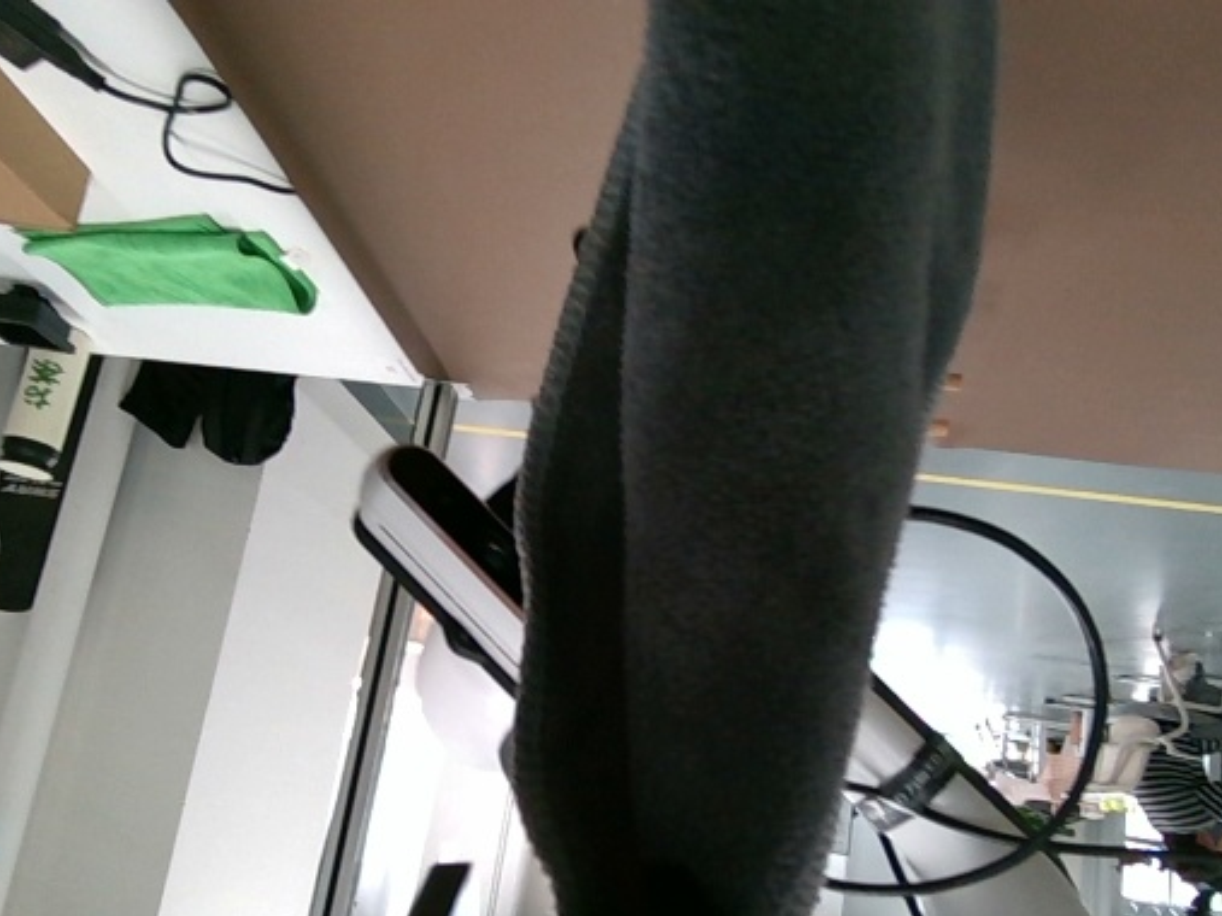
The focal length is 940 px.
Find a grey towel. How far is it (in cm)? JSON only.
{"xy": [765, 312], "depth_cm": 13.9}
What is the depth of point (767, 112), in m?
0.137
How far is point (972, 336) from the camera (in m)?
0.935
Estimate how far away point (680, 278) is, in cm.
14.1
